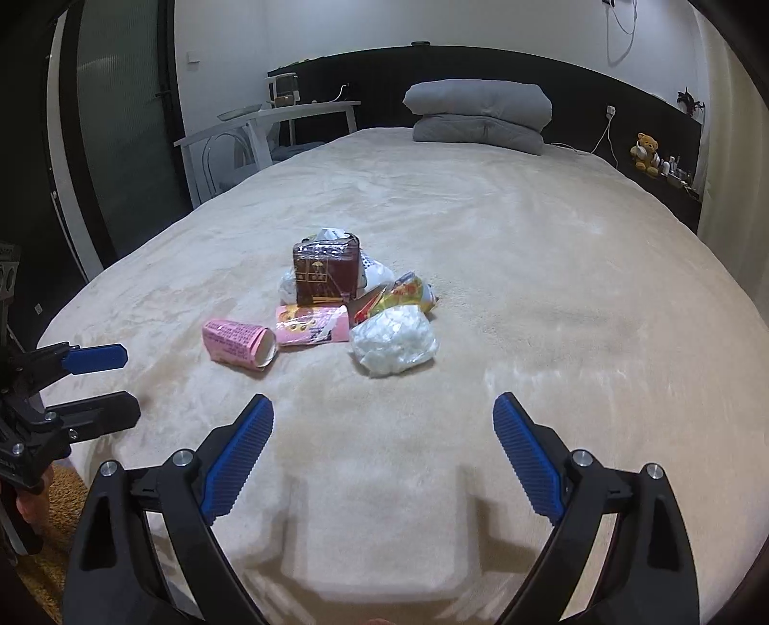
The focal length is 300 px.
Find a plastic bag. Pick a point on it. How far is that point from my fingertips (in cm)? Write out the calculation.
Where the fingertips would meet: at (383, 400), depth ≈ 12.9 cm
Plastic bag: at (396, 339), depth ≈ 19.2 cm
Forward = object depth − fingertip depth = 19.2 − 12.9 = 6.3 cm
Right of the fingertips ≈ 0.9 cm
Down from the fingertips ≈ -2.3 cm
Total distance = √(forward² + right² + down²) = √(6.3² + 0.9² + (-2.3)²) = 6.8 cm
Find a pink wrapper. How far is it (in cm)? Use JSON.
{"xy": [236, 343], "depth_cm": 20.3}
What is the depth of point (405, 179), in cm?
59.5
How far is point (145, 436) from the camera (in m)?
0.175
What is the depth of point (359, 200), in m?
0.486
